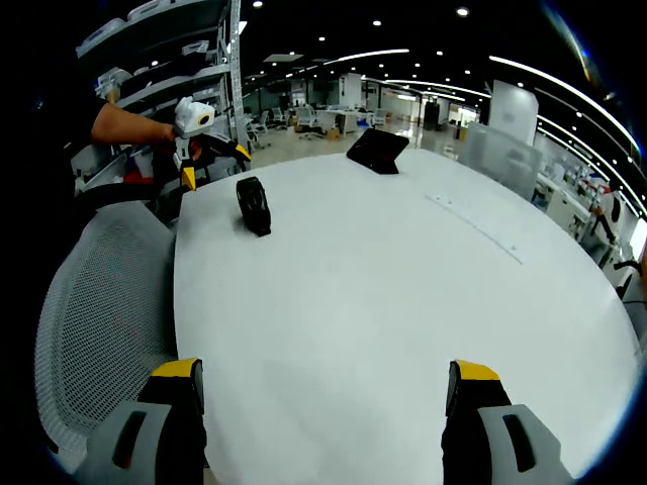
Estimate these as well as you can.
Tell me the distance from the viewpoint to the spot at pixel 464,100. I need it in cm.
356.6 centimeters
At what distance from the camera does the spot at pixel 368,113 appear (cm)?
378.0 centimeters
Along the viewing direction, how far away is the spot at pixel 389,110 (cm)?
457.9 centimeters
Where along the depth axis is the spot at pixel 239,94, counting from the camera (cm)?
89.7 centimeters
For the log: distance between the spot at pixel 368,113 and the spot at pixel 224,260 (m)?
4.766 meters
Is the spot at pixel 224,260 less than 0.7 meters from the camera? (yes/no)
Yes
